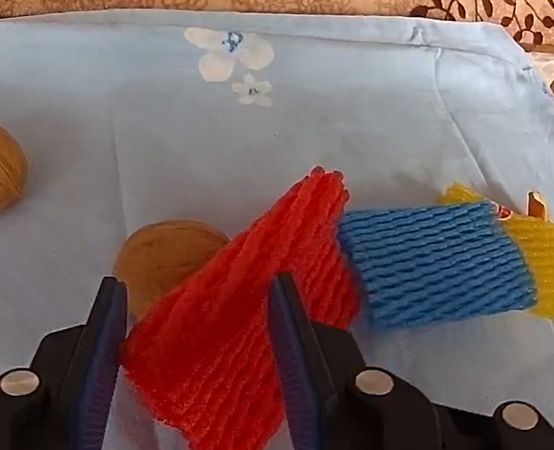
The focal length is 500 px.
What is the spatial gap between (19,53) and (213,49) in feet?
0.314

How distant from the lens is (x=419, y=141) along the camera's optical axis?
271 millimetres

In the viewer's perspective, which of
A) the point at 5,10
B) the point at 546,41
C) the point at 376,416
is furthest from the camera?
the point at 546,41

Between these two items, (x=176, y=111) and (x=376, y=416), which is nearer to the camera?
(x=376, y=416)

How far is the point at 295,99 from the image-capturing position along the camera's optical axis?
0.834 ft

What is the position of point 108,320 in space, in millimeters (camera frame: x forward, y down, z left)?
(102, 21, 35)

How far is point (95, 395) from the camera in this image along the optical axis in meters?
0.085

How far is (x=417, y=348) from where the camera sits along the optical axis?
0.193 meters

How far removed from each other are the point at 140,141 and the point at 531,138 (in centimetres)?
26.8

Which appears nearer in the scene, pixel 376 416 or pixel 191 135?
pixel 376 416

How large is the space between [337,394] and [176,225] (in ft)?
0.288

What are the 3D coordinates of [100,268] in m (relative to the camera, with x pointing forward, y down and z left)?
(0.166, 0.016, 0.061)

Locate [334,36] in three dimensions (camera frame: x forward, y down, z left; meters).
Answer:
(0.282, -0.111, -0.037)

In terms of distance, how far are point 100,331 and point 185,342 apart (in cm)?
2.6

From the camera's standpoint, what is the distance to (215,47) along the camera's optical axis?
236 mm

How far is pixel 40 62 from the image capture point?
194 mm

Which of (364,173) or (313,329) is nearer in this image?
(313,329)

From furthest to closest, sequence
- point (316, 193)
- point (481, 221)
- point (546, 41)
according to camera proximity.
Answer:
point (546, 41), point (481, 221), point (316, 193)

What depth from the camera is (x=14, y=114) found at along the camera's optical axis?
18.4cm

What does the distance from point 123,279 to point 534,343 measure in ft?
0.622

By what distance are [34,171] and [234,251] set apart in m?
0.098

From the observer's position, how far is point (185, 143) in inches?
8.38

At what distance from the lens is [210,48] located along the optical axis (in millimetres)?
236
